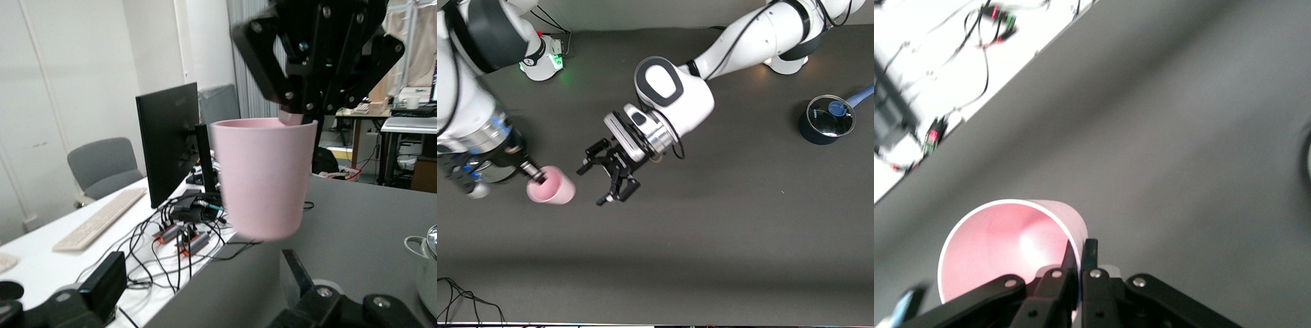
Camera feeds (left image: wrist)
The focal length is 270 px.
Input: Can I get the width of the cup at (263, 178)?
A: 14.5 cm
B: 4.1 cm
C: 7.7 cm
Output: C
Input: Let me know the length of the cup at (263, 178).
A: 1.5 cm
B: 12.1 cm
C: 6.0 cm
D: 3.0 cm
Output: B
